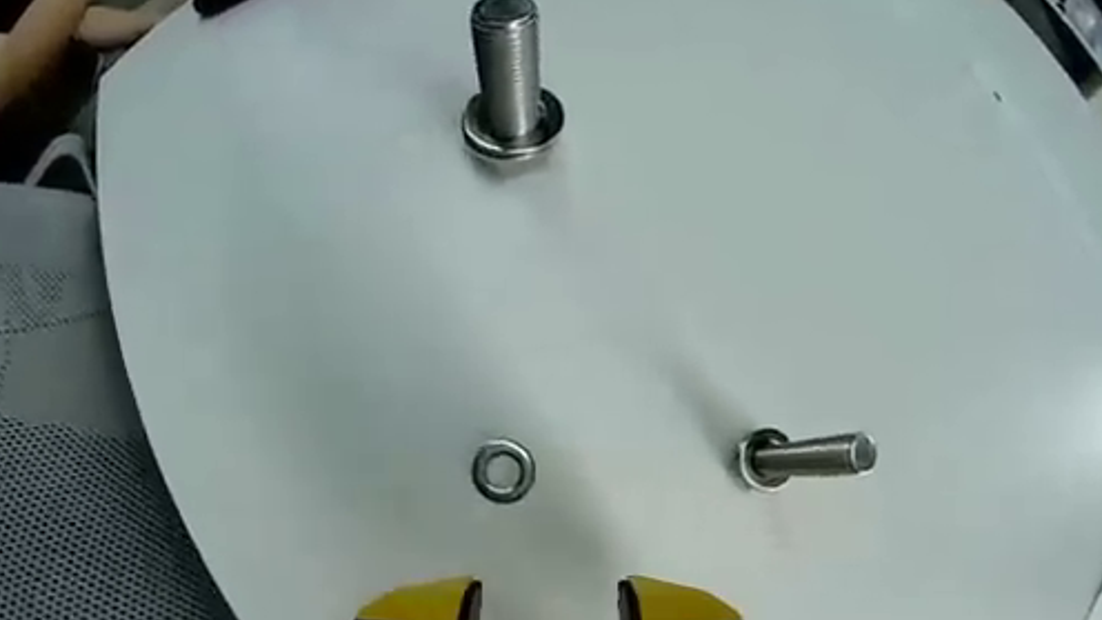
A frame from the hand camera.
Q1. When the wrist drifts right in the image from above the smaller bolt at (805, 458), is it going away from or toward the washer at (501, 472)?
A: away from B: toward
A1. A

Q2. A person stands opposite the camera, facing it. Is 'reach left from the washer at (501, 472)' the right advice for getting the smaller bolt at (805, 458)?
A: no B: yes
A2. B

